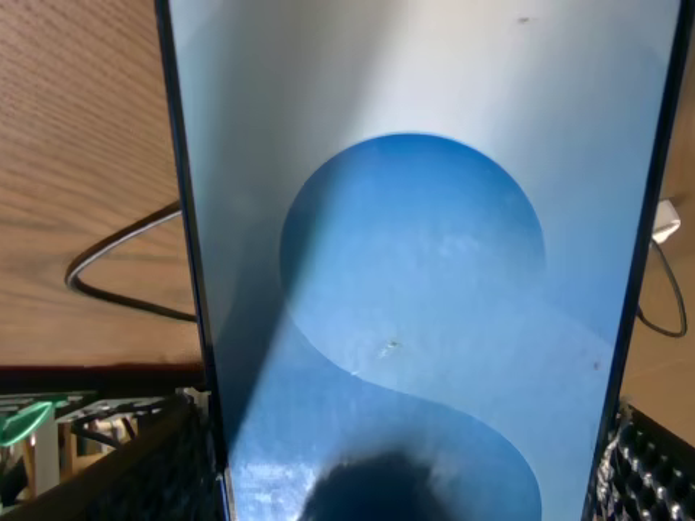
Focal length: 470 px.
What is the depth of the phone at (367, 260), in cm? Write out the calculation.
True size ≈ 7.6 cm
Endpoints: (190, 260), (645, 260)
Apparent size = 645 - 190 = 455 px
Distance = focal length * true size / apparent size = 470 * 7.6 / 455 = 7.9 cm
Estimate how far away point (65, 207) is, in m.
0.205
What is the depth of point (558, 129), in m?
0.071
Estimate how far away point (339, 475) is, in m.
0.091
